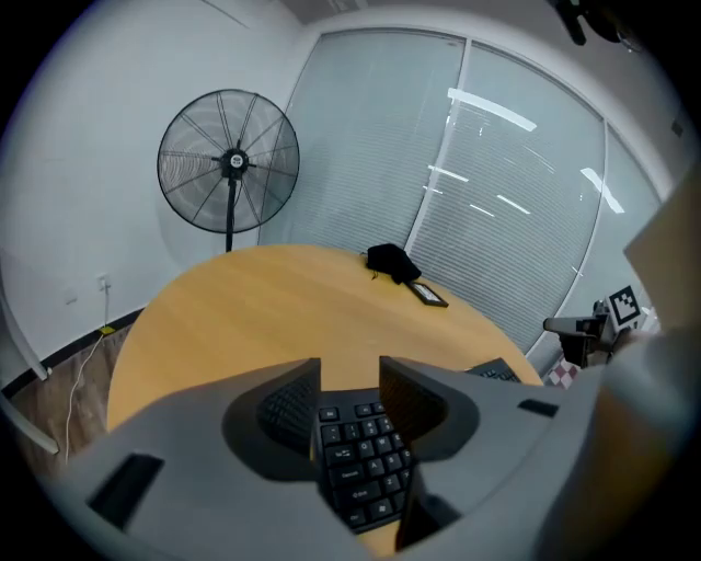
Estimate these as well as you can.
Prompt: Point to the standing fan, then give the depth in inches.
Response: (230, 162), 25 inches

